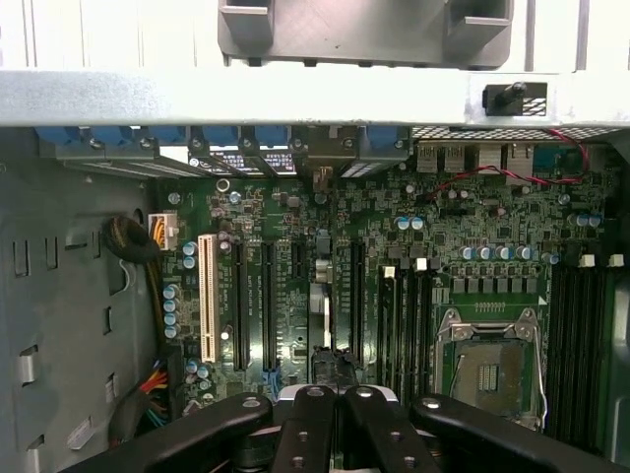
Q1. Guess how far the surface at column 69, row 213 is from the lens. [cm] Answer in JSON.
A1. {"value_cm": 17.8}

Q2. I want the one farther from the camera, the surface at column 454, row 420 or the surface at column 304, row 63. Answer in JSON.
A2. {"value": "surface at column 304, row 63"}

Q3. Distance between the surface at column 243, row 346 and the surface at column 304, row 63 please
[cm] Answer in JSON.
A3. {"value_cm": 20.7}

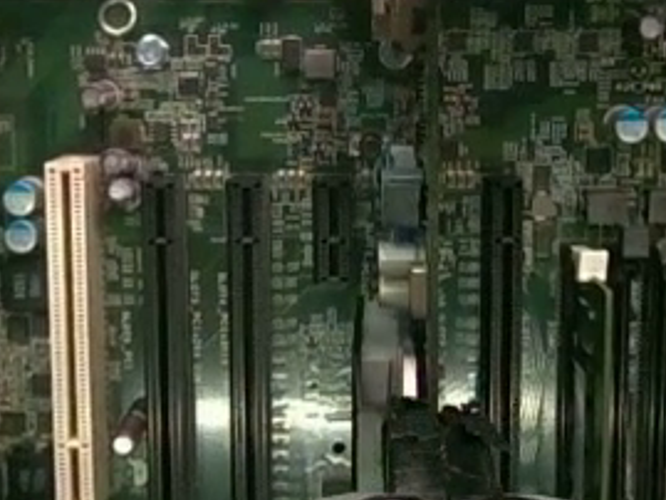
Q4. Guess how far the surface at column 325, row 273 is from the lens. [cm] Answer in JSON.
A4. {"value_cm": 23.9}

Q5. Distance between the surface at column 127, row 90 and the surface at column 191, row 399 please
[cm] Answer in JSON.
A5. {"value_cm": 7.8}

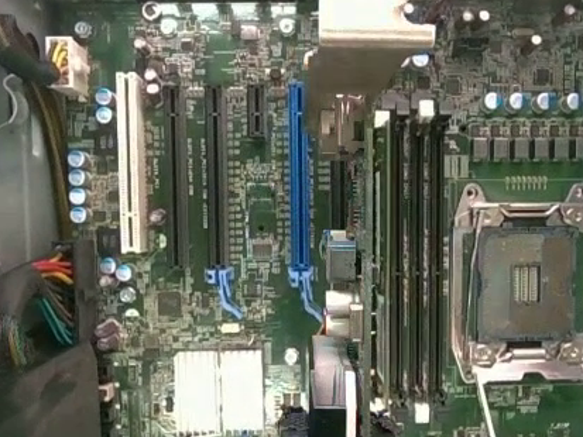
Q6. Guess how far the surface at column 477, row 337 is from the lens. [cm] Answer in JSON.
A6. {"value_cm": 27.9}

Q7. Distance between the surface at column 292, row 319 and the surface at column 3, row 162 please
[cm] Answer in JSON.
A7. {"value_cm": 14.9}

